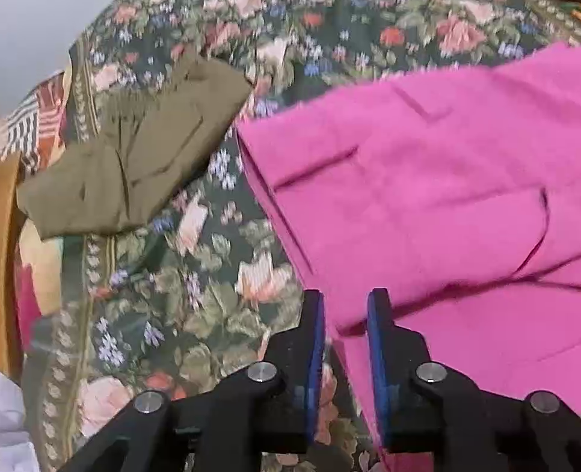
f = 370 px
distance the surface at (498, 261) and the surface at (424, 398)
Measure in cm.
Answer: 10.0
The surface at (258, 193) is how far from the camera, in cm?
Answer: 23.0
Say which is nearer to the lens: the surface at (61, 145) or the surface at (361, 275).
Answer: surface at (361, 275)
From where this photo was taken, how far away is the surface at (83, 76), in cm?
Answer: 51.2
